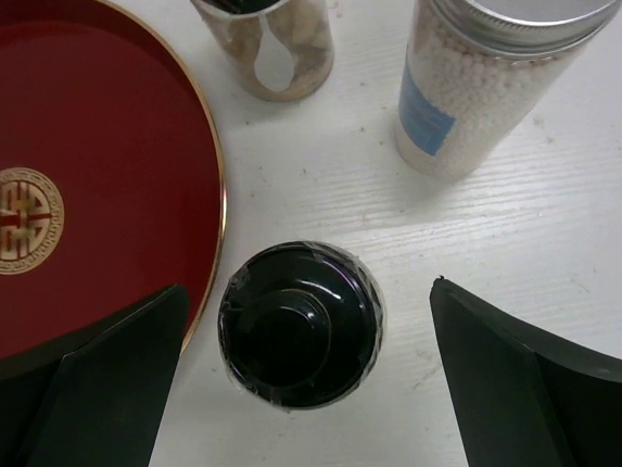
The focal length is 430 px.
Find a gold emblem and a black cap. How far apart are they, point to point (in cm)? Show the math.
Gold emblem: at (17, 205), depth ≈ 27.6 cm
Black cap: at (302, 310), depth ≈ 11.5 cm
Gap across the image ≈ 19.7 cm
Depth gap = 27.6 - 11.5 = 16.1 cm
Distance = √(gap across the image² + depth gap²) = √(19.7² + 16.1²) = 25.4 cm
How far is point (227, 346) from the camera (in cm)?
13.7
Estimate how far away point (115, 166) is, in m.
0.272
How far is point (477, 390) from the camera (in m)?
0.105
